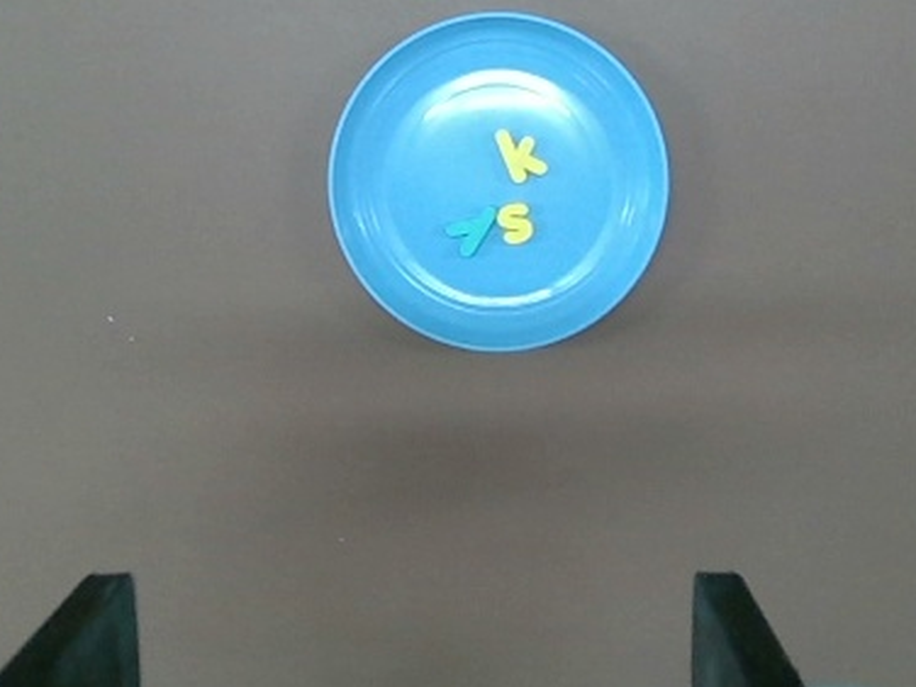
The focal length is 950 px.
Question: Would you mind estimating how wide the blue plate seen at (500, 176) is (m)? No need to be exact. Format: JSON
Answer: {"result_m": 0.20}

